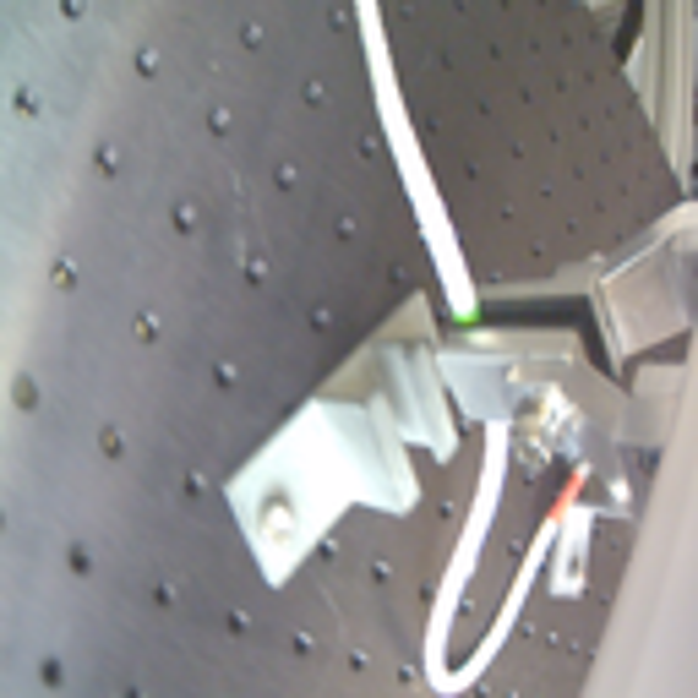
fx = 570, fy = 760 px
I need to know if pixel 242,29 is closer than 30 centimetres to the camera. Yes or no?

yes

What's the depth to pixel 19,384 (cm)?

roughly 12.6 centimetres

Find the distance between pixel 24,182 and the camera. Give it in cm.

roughly 12.7 centimetres

What is the true 3D distance from pixel 444,640 to pixel 24,182 (cm)?

roughly 18.6 centimetres

Checking: how far is pixel 253,171 from pixel 275,400 (cm)?

roughly 5.2 centimetres

